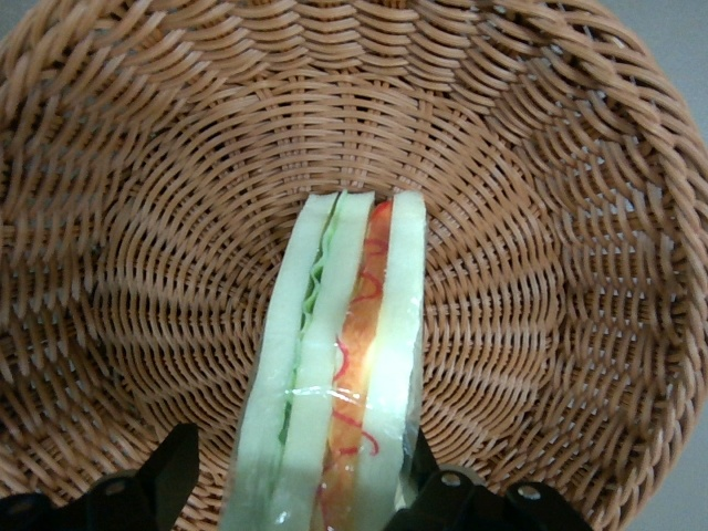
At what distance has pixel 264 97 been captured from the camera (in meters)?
0.173

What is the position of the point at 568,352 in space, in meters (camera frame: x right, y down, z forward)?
(0.101, 0.039, 0.205)

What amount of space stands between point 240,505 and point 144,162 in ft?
0.454

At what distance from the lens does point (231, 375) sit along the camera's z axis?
0.682 ft

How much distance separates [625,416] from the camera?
18.1 centimetres

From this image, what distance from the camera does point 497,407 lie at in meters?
0.216

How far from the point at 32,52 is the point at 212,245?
0.088 m

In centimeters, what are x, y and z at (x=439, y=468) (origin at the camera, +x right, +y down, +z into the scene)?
(2.3, 5.4, 11.7)

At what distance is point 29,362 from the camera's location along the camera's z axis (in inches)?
6.95

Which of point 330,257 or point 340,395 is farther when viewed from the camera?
point 330,257

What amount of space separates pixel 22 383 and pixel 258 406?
0.119m

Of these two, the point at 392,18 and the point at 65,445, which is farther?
the point at 65,445

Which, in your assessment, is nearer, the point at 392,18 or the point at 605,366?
the point at 392,18

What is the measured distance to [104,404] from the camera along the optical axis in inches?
7.98

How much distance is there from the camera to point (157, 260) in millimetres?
190

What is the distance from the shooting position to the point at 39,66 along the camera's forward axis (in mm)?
128

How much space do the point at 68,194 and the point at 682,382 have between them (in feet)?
0.811

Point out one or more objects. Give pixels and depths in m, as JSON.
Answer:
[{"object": "sandwich", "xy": [337, 376], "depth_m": 0.126}]
